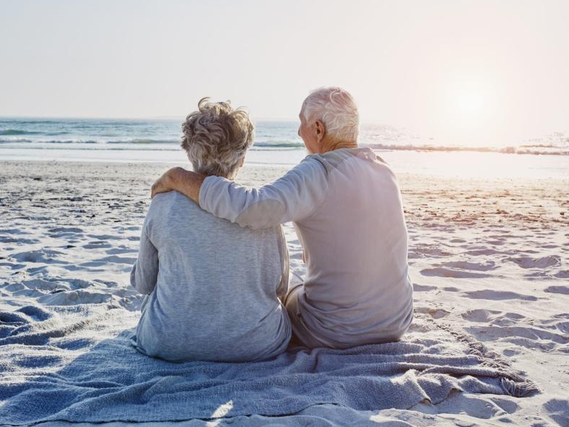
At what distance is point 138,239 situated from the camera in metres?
5.87

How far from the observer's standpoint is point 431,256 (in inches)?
211

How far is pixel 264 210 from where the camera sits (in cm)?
240

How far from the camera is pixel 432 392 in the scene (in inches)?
99.8

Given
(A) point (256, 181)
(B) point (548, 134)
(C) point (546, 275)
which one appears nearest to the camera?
(C) point (546, 275)

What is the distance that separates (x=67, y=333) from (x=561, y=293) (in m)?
3.43

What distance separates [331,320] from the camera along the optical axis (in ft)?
9.33

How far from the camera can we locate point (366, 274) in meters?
2.69

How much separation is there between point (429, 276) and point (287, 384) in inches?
97.6

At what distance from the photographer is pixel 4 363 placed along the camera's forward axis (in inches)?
108

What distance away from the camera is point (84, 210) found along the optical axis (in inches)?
304

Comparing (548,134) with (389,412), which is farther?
(548,134)

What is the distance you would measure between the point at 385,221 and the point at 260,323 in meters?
0.77

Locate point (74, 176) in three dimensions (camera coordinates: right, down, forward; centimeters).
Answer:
(-462, -81, 1245)

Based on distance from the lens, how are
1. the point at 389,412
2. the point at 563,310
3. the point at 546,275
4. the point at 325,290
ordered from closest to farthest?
the point at 389,412 → the point at 325,290 → the point at 563,310 → the point at 546,275

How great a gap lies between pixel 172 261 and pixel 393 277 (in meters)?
1.06

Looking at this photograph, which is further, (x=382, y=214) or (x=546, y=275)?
(x=546, y=275)

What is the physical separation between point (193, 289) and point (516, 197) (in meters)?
8.65

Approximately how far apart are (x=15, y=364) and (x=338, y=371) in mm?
1568

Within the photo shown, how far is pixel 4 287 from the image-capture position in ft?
13.6

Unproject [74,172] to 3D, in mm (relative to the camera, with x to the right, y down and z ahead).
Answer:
(-4988, -982, 13440)

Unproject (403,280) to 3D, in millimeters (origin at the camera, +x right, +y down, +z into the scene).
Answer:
(590, 333, 2800)

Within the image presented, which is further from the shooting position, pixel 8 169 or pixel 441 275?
pixel 8 169
